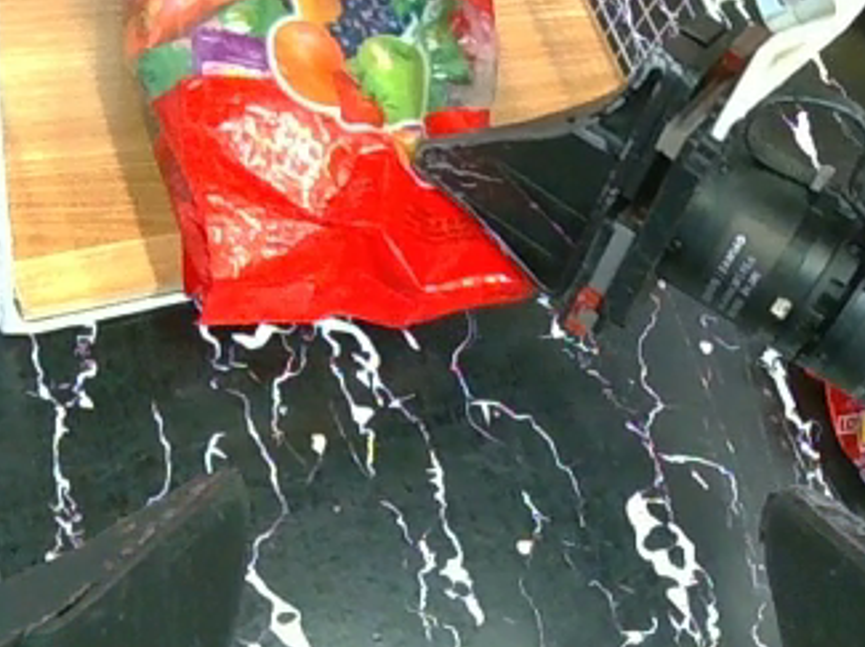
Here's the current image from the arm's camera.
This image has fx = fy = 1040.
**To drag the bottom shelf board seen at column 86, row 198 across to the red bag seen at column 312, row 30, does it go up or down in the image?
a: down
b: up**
b

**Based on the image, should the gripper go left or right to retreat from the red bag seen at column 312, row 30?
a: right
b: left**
a

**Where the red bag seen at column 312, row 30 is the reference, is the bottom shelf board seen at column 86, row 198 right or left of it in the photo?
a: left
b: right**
a

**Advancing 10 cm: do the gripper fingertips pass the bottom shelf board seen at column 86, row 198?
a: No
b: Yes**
a

